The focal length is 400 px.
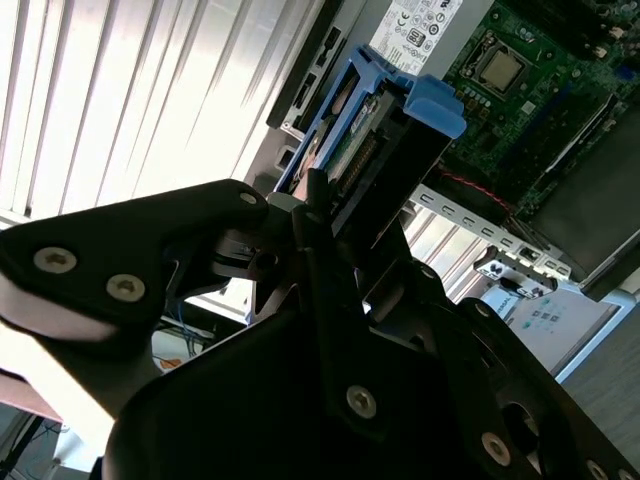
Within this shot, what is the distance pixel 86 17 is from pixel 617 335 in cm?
224.6

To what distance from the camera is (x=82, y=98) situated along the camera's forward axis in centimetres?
44.8

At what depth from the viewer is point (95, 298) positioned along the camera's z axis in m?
0.065

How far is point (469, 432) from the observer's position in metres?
0.070

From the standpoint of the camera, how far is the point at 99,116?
0.459m

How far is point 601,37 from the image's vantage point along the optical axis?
1.308 ft

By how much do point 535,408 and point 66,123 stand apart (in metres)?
0.538

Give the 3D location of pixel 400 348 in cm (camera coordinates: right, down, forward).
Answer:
(1.8, 2.5, 8.8)

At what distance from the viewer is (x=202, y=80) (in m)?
0.439

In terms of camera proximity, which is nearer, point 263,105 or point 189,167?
point 263,105

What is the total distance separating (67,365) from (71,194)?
0.533 metres

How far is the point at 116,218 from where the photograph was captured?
82 mm

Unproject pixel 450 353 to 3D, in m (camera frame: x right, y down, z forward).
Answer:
(0.029, 0.026, 0.088)

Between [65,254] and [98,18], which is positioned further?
[98,18]

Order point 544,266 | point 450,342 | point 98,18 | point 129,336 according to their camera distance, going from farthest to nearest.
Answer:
point 98,18 → point 544,266 → point 450,342 → point 129,336

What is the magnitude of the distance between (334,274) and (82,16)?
1.524 ft

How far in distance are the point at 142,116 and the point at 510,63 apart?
0.413 meters

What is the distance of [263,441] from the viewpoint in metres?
0.060

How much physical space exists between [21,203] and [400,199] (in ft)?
1.874

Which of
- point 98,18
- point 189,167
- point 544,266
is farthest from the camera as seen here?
point 189,167

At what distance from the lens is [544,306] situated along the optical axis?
0.574 metres

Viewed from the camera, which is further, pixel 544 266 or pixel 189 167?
pixel 189 167

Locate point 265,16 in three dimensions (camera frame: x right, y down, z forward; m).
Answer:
(-0.055, -0.229, 0.408)
